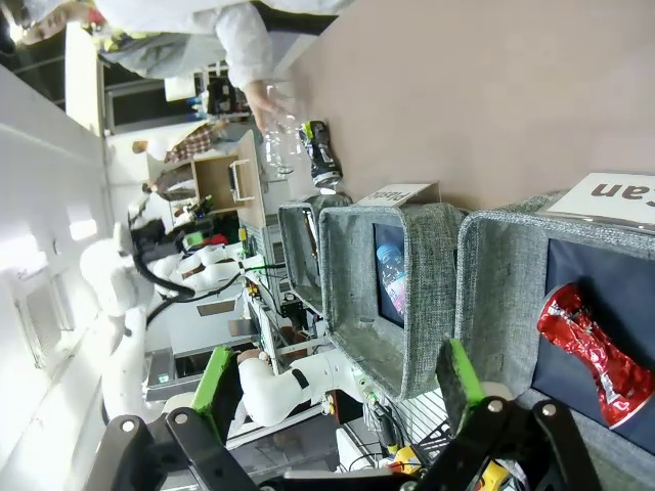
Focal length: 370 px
Weighing the spot at pixel x=560, y=330 against the spot at pixel x=63, y=381 for camera distance, the nearer is the spot at pixel x=560, y=330.
As far as I can tell, the spot at pixel x=184, y=317 is 526.7 cm from the camera.
Looking through the camera, the spot at pixel x=547, y=52 is about 24.6 cm away.
Of the spot at pixel x=479, y=86 and the spot at pixel x=254, y=185, the shallower in depth is the spot at pixel x=479, y=86.
